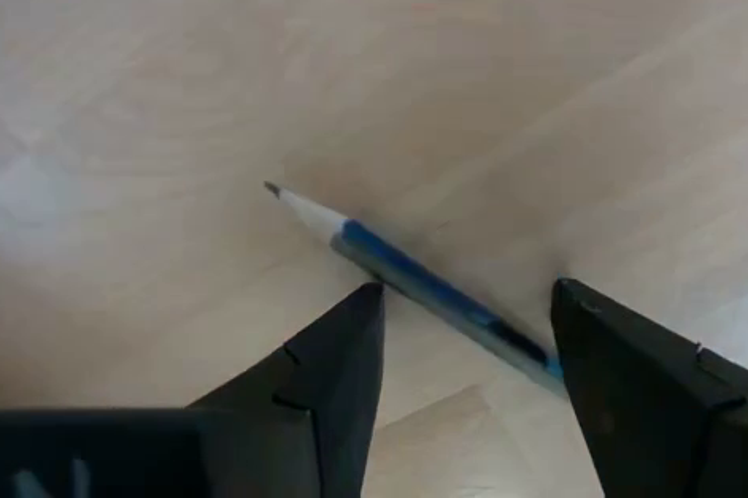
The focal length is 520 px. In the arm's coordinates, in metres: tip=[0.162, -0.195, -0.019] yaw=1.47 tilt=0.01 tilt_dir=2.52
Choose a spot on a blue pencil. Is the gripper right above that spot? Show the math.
Blue pencil: pixel (353, 241)
Spot straight below the gripper: (463, 308)
Offset right in the image ~ -0.023 m
Offset up in the image ~ 0.016 m
Image right, in the arm's axes = (cos(yaw), sin(yaw)) = (cos(1.47), sin(1.47)) = (0.101, 0.995)
Image up, in the arm's axes = (-sin(yaw), cos(yaw)) = (-0.995, 0.101)
Move = offset right * image right + offset up * image up = -0.023 * (0.101, 0.995) + 0.016 * (-0.995, 0.101) = (-0.018, -0.021) m
New position = tip + move = (0.162, -0.195) + (-0.018, -0.021) = (0.144, -0.216) m
Distance to move = sqrt((-0.018)**2 + (-0.021)**2) = 0.028 m
Lined up (within 0.02 m)? 0.028 >= 0.02, so no
